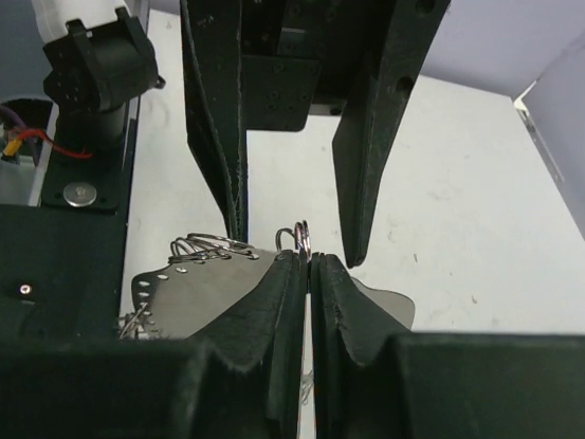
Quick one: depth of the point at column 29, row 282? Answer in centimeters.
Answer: 41.0cm
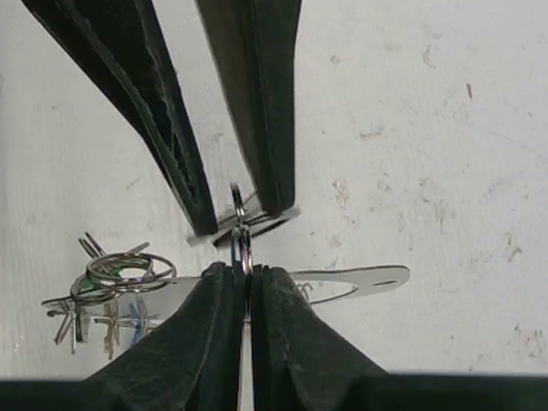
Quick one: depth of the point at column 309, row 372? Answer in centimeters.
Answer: 8.0cm
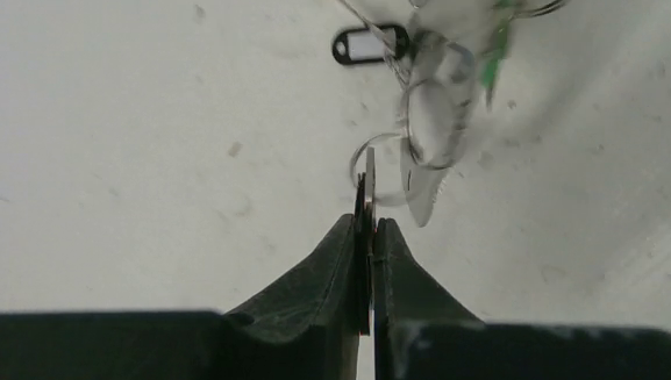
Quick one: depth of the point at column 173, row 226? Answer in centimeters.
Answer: 39.1cm
